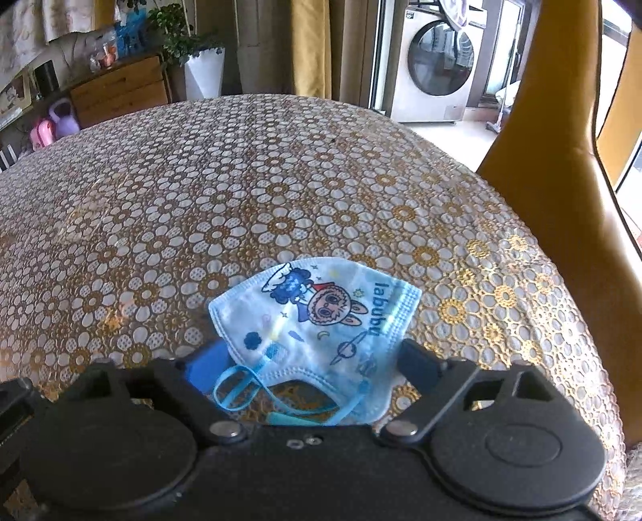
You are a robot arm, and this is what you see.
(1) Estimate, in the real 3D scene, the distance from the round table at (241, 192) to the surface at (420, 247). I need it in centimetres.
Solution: 15.1 centimetres
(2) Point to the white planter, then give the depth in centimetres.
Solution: (205, 72), 118.2 centimetres
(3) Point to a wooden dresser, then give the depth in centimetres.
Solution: (120, 88), 101.7 centimetres
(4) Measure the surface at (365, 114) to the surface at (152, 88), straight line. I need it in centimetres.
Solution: 135.1 centimetres
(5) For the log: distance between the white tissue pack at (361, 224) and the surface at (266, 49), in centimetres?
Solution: Can't see any white tissue pack
